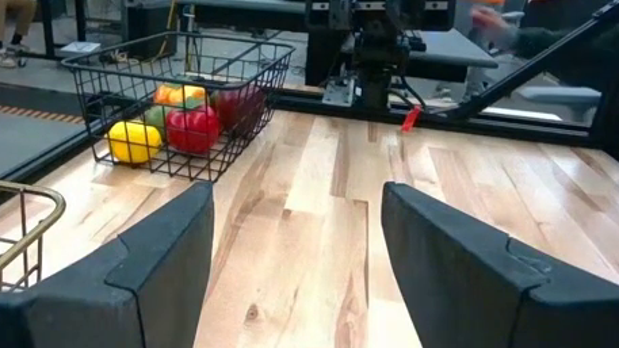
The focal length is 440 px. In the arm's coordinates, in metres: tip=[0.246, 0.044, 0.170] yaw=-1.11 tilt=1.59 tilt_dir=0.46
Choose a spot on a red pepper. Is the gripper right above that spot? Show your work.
Red pepper: at (194, 119)
Where the gripper would land: below the image
Offset right in the image ≈ -0.084 m
Offset up in the image ≈ 0.422 m
Image right, in the arm's axes = (cos(yaw), sin(yaw)) = (cos(-1.11), sin(-1.11)) = (0.445, -0.896)
Image up, in the arm's axes = (-sin(yaw), cos(yaw)) = (0.896, 0.445)
Move = offset right × image right + offset up × image up = -0.084 × (0.445, -0.896) + 0.422 × (0.896, 0.445) = (0.341, 0.263) m
Goal = tip + move = (0.246, 0.044) + (0.341, 0.263) = (0.587, 0.307) m
Distance to move = √(0.341² + 0.263²) = 0.431 m
Lined up (within 0.02 m)? 0.431 ≥ 0.02, so no
